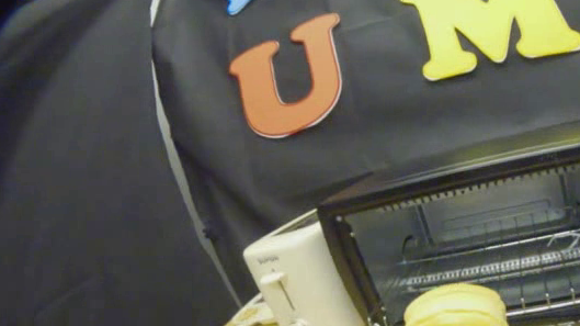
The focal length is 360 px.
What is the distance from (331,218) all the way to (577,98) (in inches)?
20.89

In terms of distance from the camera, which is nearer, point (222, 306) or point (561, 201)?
point (561, 201)

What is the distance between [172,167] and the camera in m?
0.96

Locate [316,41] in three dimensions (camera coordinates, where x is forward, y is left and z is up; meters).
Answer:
(0.812, -0.030, 0.325)

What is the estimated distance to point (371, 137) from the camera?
2.332ft

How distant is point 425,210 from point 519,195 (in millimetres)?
129

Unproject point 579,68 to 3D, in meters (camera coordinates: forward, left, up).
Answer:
(0.492, -0.488, 0.241)

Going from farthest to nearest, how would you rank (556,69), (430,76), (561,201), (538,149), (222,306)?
(222,306)
(430,76)
(556,69)
(561,201)
(538,149)

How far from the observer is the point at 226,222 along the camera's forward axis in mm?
932

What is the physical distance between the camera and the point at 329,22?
804 millimetres

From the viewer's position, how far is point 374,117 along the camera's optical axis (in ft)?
2.33

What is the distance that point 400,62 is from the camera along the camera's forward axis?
69.8 centimetres

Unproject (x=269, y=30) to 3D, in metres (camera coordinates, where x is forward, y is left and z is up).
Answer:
(0.899, 0.095, 0.395)

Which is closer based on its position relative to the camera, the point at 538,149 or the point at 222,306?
the point at 538,149

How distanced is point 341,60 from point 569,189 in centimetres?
56.6

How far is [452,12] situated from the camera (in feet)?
2.15

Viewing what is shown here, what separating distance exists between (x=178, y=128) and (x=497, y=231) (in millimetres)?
884

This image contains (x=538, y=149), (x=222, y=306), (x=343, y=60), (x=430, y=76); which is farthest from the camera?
(x=222, y=306)

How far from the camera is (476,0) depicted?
0.63 meters

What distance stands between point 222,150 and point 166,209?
217mm

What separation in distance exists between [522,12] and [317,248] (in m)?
0.65

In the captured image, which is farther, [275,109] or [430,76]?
[275,109]

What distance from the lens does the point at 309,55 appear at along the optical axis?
0.81 metres
